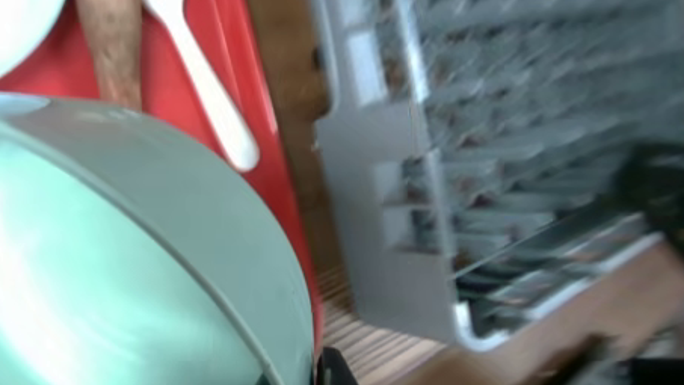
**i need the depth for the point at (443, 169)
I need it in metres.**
Around 0.420 metres.

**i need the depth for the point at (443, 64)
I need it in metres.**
Around 0.422 metres.

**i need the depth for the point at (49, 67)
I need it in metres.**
Around 0.259 metres.

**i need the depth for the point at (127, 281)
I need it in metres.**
Around 0.143 metres.

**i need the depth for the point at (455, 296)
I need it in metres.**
Around 0.302 metres.

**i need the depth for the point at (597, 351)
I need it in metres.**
Around 0.561 metres.

